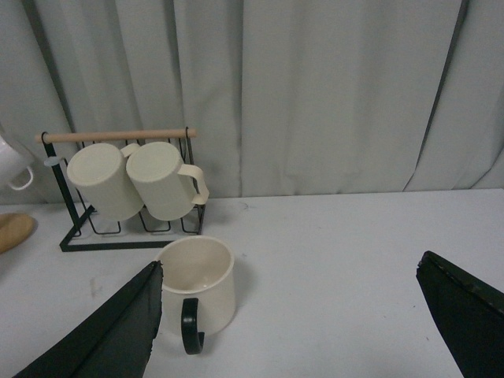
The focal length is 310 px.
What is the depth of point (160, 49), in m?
0.453
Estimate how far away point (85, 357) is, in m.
0.062
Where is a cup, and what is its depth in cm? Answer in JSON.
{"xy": [210, 287], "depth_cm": 32.0}
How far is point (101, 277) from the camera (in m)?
0.460
